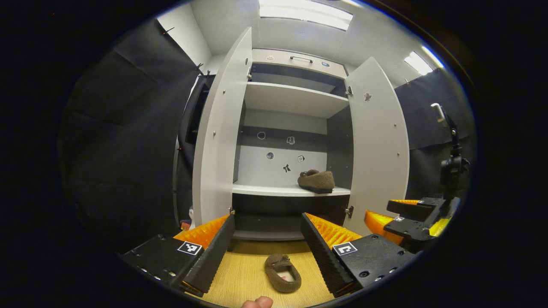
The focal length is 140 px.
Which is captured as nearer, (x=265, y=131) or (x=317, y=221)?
(x=317, y=221)

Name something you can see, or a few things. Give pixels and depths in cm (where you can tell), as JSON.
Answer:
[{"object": "white shoe cabinet", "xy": [295, 100], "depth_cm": 63.5}, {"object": "wooden floor", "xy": [244, 273]}]

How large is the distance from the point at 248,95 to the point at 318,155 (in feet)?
1.852

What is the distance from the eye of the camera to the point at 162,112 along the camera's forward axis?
2.288 feet

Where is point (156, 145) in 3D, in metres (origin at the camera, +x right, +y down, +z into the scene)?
(-0.785, -0.081, 0.680)

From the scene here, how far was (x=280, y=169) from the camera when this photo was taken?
31.20 inches

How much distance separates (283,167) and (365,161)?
465 millimetres

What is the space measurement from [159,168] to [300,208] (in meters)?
0.982

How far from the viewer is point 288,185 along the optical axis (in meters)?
0.786

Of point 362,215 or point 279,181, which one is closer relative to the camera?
point 362,215

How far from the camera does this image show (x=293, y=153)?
0.801m

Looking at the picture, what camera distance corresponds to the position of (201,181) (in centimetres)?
17.0

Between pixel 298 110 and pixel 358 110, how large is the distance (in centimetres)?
35.9

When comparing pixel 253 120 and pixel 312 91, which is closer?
pixel 312 91

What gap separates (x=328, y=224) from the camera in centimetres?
11.0

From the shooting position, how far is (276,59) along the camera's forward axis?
534 millimetres

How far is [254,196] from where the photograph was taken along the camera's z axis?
0.713 m

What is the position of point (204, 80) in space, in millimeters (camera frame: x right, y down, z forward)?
(-671, -847, 1041)
